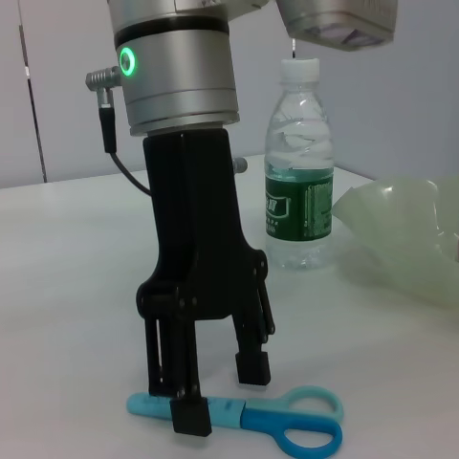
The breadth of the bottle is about 5.7 centimeters.
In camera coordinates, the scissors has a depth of 31.8 centimeters.
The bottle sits 47.5 centimeters from the camera.
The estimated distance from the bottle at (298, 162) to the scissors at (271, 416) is 22.6 centimeters.
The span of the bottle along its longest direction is 17.7 centimeters.
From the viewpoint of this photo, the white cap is 45.7 centimeters away.
